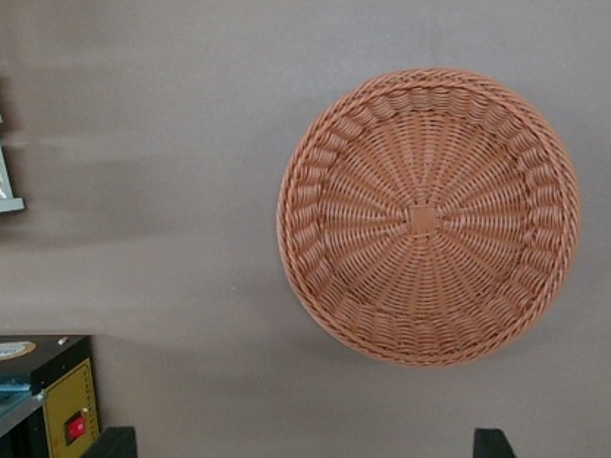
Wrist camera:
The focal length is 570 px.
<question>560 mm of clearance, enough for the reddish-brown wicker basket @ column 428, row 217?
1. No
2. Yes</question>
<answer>2</answer>
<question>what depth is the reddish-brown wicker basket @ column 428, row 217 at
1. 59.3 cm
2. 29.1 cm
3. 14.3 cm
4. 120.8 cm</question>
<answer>1</answer>
